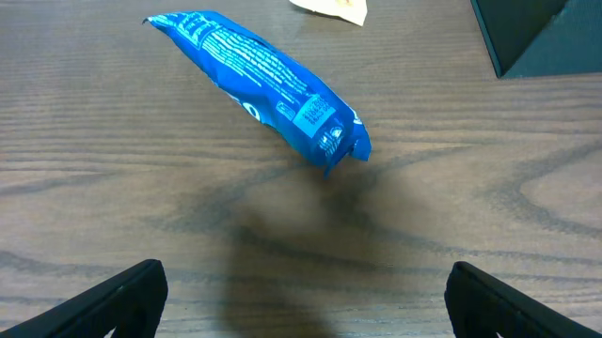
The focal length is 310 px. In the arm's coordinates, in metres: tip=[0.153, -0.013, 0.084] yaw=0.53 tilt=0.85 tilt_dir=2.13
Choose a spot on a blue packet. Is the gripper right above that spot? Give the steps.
Blue packet: pixel (285, 97)
Spot straight below the gripper: (305, 286)
Offset right in the image ≈ -0.012 m
Offset up in the image ≈ 0.108 m
Image right, in the arm's axes = (cos(yaw), sin(yaw)) = (cos(0.53), sin(0.53)) = (0.863, 0.506)
Image up, in the arm's axes = (-sin(yaw), cos(yaw)) = (-0.506, 0.863)
Move = offset right × image right + offset up × image up = -0.012 × (0.863, 0.506) + 0.108 × (-0.506, 0.863) = (-0.065, 0.087) m
Target = tip + move = (0.153, -0.013) + (-0.065, 0.087) = (0.088, 0.074) m
Length of the move = √((-0.065)² + 0.087²) = 0.109 m
Lined up (within 0.02 m)? 0.109 ≥ 0.02, so no
